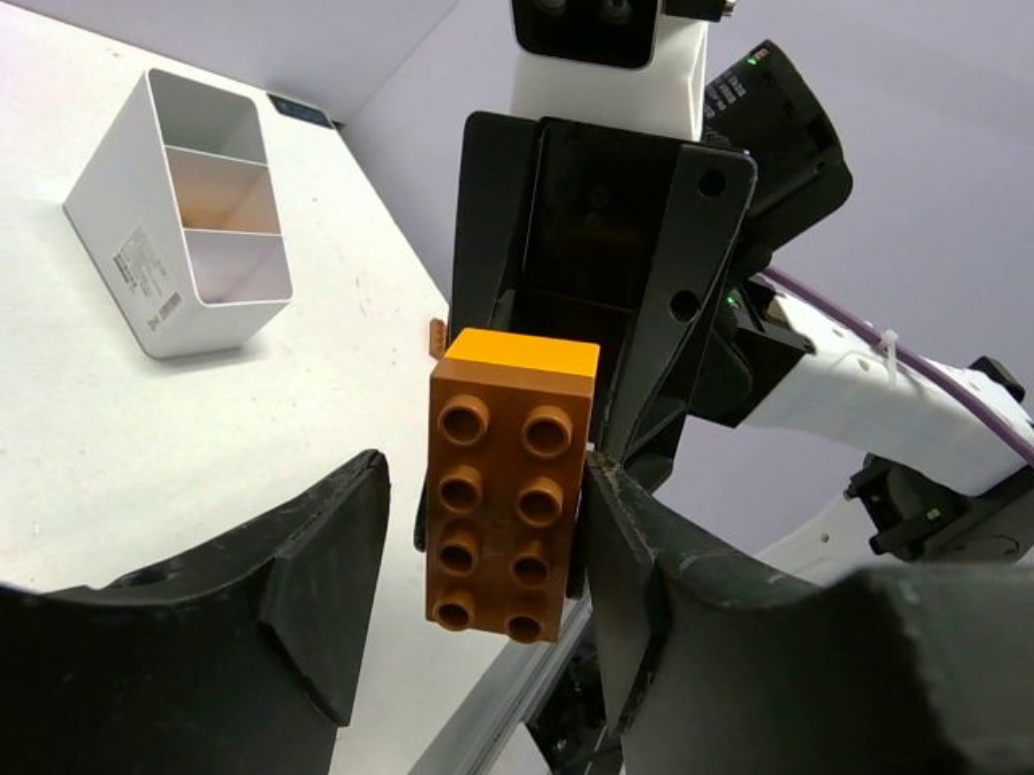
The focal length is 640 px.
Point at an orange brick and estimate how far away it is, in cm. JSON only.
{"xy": [504, 486], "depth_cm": 12.9}
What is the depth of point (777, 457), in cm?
79.7
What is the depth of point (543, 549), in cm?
13.3
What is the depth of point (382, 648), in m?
0.48
